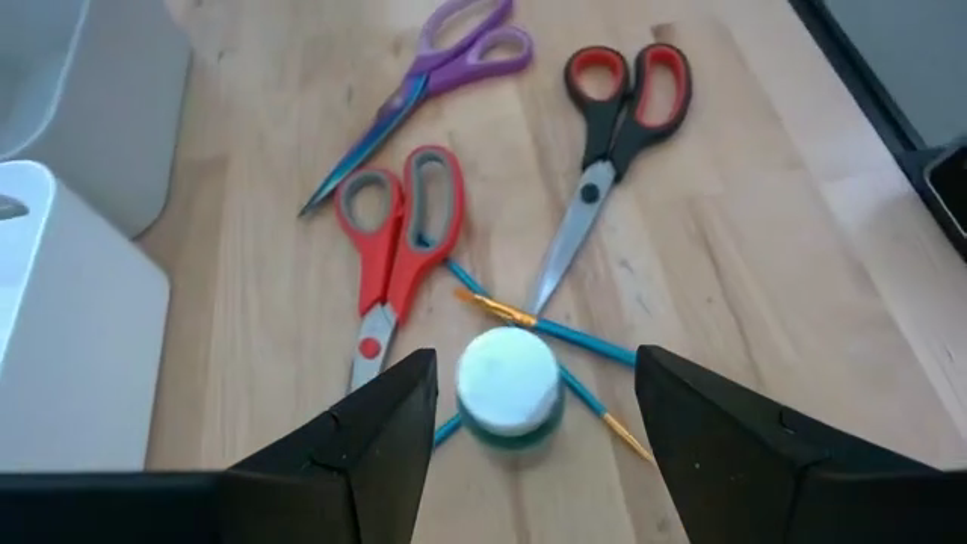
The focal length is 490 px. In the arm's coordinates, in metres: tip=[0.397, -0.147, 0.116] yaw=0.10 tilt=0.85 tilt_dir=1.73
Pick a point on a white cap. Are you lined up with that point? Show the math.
White cap: pixel (508, 375)
Going straight down, the gripper lands at: (531, 386)
Error right in the image ≈ -0.006 m
Error up in the image ≈ 0.003 m
Image right, in the arm's axes = (cos(yaw), sin(yaw)) = (cos(0.10), sin(0.10)) = (0.995, 0.100)
Image up, in the arm's axes = (-sin(yaw), cos(yaw)) = (-0.100, 0.995)
Move = error right × image right + error up × image up = -0.006 × (0.995, 0.100) + 0.003 × (-0.100, 0.995) = (-0.006, 0.002) m
Goal = tip + move = (0.397, -0.147) + (-0.006, 0.002) = (0.391, -0.145) m
Length of the move = √((-0.006)² + 0.002²) = 0.006 m
Lined up (within 0.02 m)? 0.006 < 0.02, so yes
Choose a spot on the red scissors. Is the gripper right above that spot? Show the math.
Red scissors: pixel (401, 256)
Going straight down, the gripper lands at: (531, 386)
Error right in the image ≈ -0.061 m
Error up in the image ≈ 0.093 m
Image right, in the arm's axes = (cos(yaw), sin(yaw)) = (cos(0.10), sin(0.10)) = (0.995, 0.100)
Image up, in the arm's axes = (-sin(yaw), cos(yaw)) = (-0.100, 0.995)
Move = error right × image right + error up × image up = -0.061 × (0.995, 0.100) + 0.093 × (-0.100, 0.995) = (-0.070, 0.086) m
Goal = tip + move = (0.397, -0.147) + (-0.070, 0.086) = (0.327, -0.061) m
Length of the move = √((-0.070)² + 0.086²) = 0.111 m
Lined up (within 0.02 m)? 0.111 ≥ 0.02, so no
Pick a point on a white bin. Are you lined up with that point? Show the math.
White bin: pixel (95, 53)
Going straight down, the gripper lands at: (531, 386)
Error right in the image ≈ -0.215 m
Error up in the image ≈ 0.182 m
Image right, in the arm's axes = (cos(yaw), sin(yaw)) = (cos(0.10), sin(0.10)) = (0.995, 0.100)
Image up, in the arm's axes = (-sin(yaw), cos(yaw)) = (-0.100, 0.995)
Move = error right × image right + error up × image up = -0.215 × (0.995, 0.100) + 0.182 × (-0.100, 0.995) = (-0.232, 0.160) m
Goal = tip + move = (0.397, -0.147) + (-0.232, 0.160) = (0.165, 0.013) m
Length of the move = √((-0.232)² + 0.160²) = 0.282 m
Lined up (within 0.02 m)? 0.282 ≥ 0.02, so no
